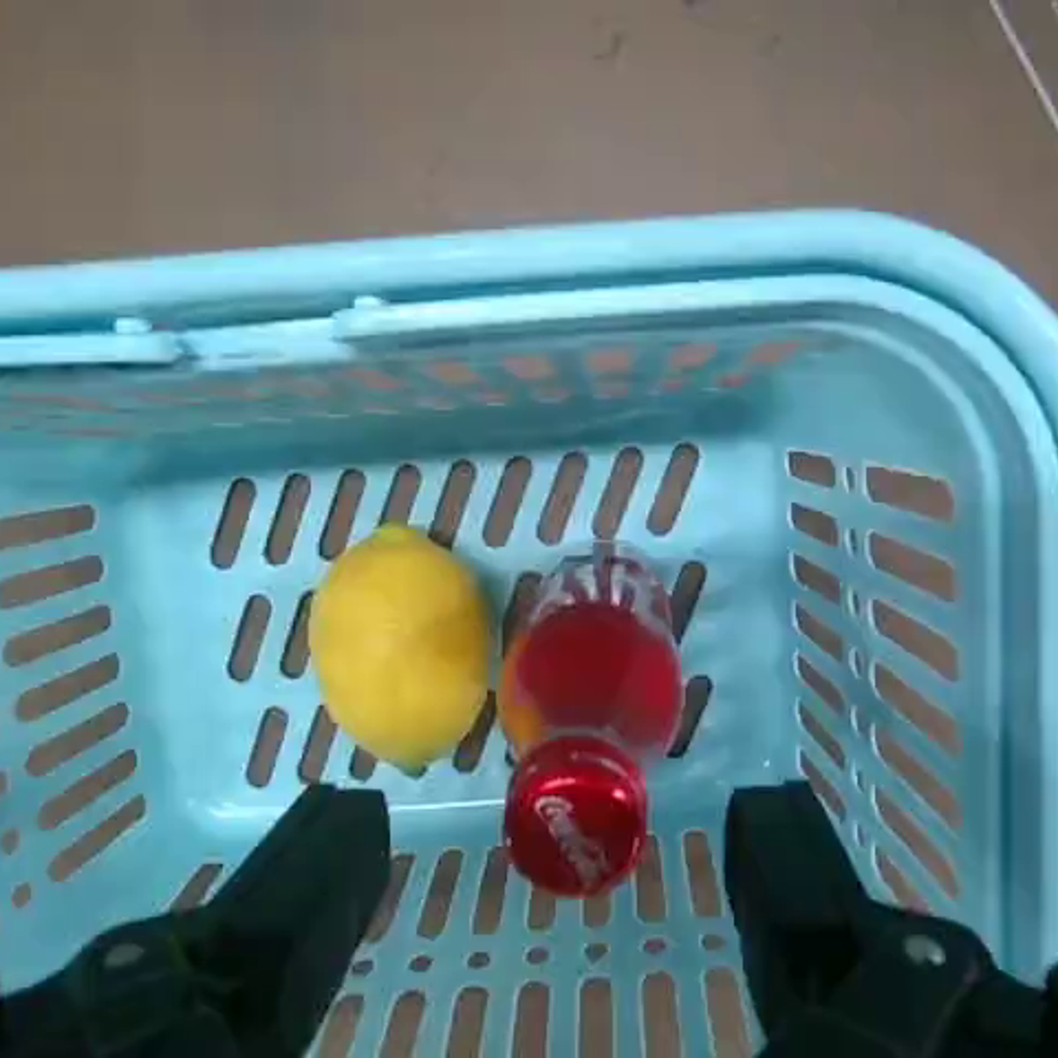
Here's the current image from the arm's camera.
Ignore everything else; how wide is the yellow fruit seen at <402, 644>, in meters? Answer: Best guess: 0.071 meters.
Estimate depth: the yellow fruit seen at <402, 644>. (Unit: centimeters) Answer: It's about 28.8 centimeters away.
